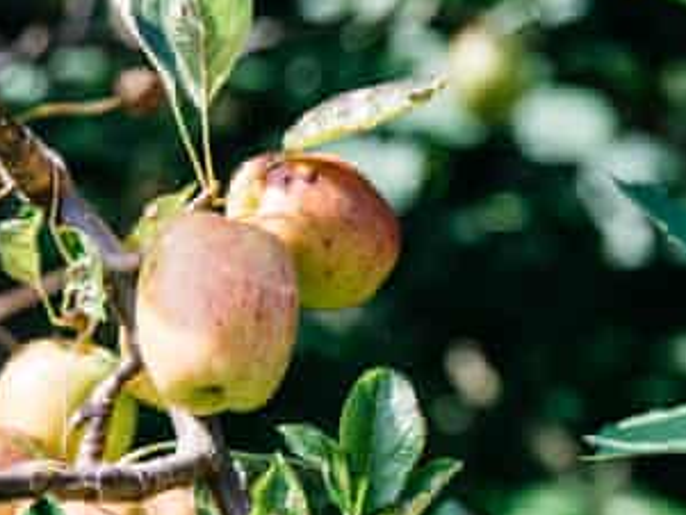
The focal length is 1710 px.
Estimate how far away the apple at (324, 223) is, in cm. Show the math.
Edge pixels: (255, 157), (370, 300)
Real span ≈ 7.9 cm
Span in pixels = √((370 − 255)² + (300 − 157)²) = 184 px
Distance = focal length × real span ÷ span in pixels = 1710 × 7.9 ÷ 184 = 73.4 cm
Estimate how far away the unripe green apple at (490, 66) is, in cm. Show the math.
Edge pixels: (485, 22), (485, 122)
Real span ≈ 11.2 cm
Span in pixels = 122 − 22 = 100 px
Distance = focal length × real span ÷ span in pixels = 1710 × 11.2 ÷ 100 = 191.5 cm
